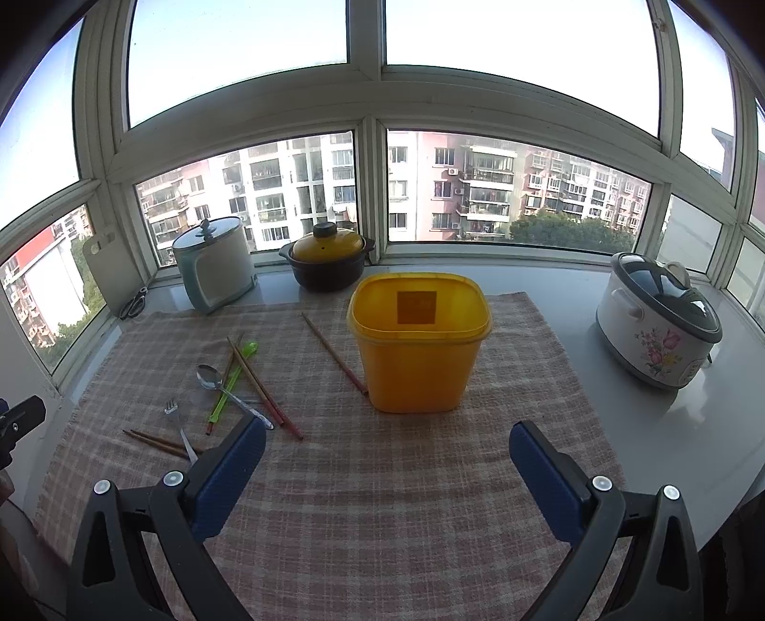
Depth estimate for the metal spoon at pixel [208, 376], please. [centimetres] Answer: 37.7 centimetres
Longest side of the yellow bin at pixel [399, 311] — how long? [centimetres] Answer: 16.9 centimetres
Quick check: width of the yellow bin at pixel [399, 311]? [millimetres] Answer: 118 millimetres
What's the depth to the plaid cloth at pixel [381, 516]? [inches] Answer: 10.2 inches
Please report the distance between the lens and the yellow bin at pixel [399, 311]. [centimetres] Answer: 37.6 centimetres
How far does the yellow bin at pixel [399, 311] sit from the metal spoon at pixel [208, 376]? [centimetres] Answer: 29.5 centimetres
